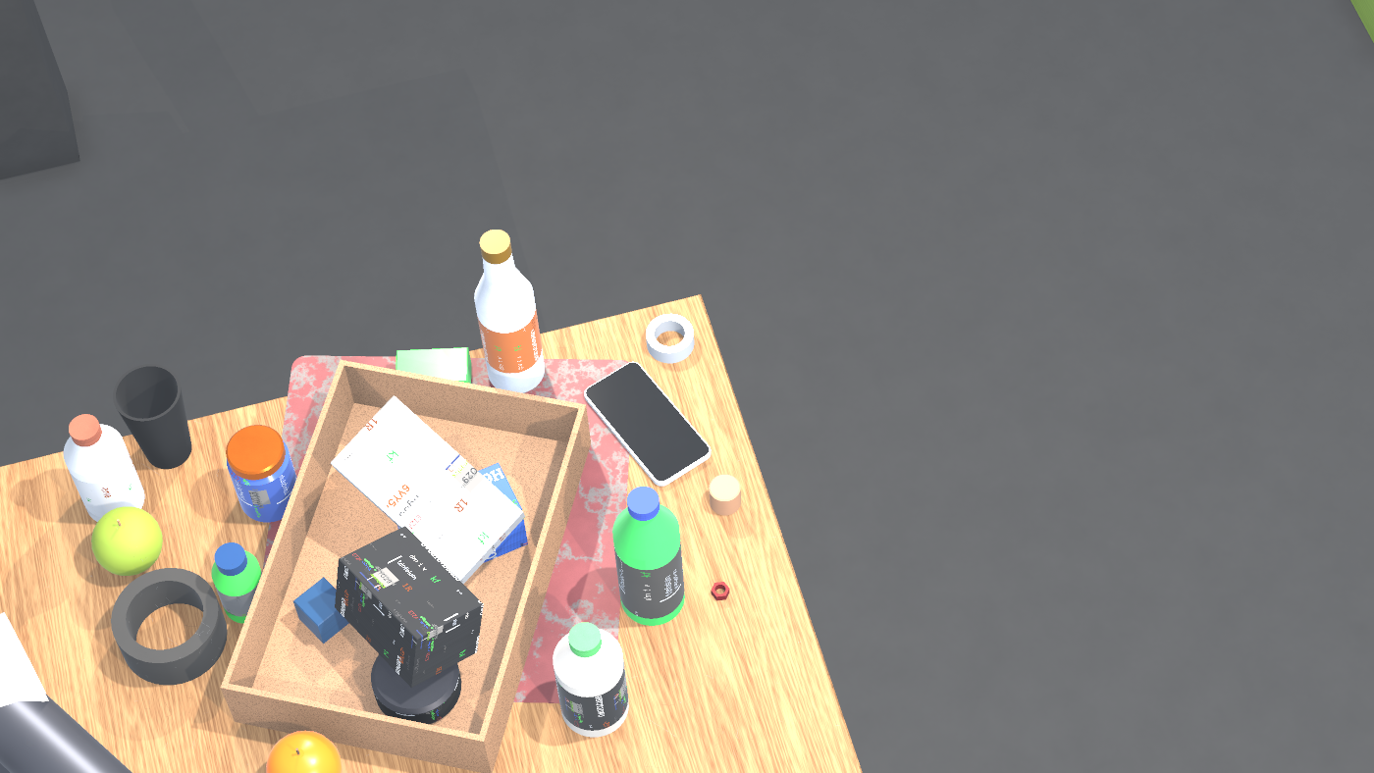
<question>Report the depth difference of point (x=859, y=340) with respect to the cylinder located at (x=724, y=494). Roughly is fine.</question>
<answer>1.0 m</answer>
<question>Checking: how far is the box located at (x=428, y=489) from my camera right now? Roughly is fine.</question>
<answer>2.6 m</answer>
<question>How far does the bottle located at (x=507, y=318) lie from the point of view of this shot? Roughly is fine.</question>
<answer>2.7 m</answer>
<question>Point (x=243, y=717) is how far from the camera? Roughly is fine.</question>
<answer>2.6 m</answer>
<question>From this vantage point, how far off is point (x=792, y=698)? Roughly is fine.</question>
<answer>2.6 m</answer>
<question>in the picture how much farther away point (x=492, y=70) is than point (x=445, y=686)
Roughly is fine.</question>
<answer>1.4 m</answer>
<question>What's the as-the-crow-flies distance from the cylinder located at (x=724, y=494) to point (x=792, y=698)? Roughly is fine.</question>
<answer>0.2 m</answer>
